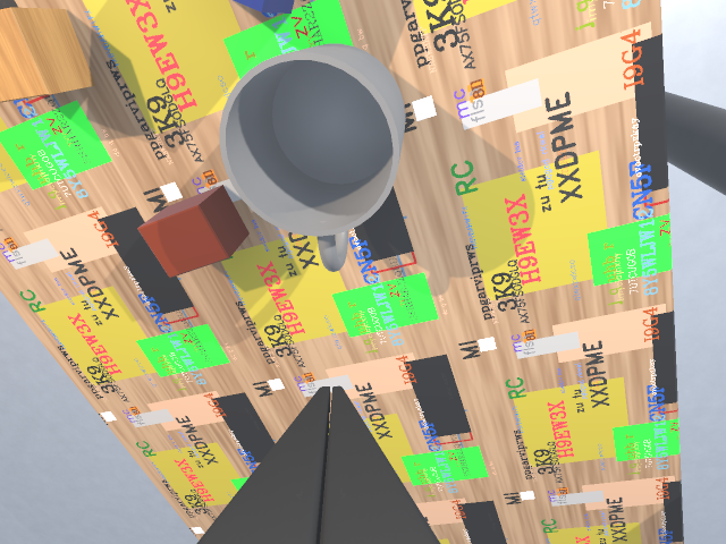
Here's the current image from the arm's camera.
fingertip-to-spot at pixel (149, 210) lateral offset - left: 15 centimetres
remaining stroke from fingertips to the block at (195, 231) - 17 centimetres
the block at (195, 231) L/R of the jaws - left
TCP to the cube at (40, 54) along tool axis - 19 centimetres
